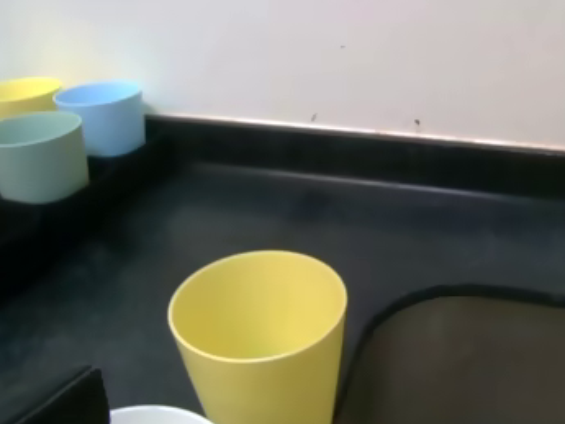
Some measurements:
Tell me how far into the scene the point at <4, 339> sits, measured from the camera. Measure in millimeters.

~364 millimeters.

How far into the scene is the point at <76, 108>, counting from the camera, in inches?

~19.8 inches.

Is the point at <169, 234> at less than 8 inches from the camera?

No.

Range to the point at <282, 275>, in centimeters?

~26.7 centimeters.

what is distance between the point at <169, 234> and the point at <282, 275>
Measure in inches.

~8.4 inches.

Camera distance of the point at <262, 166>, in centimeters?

~54.8 centimeters.

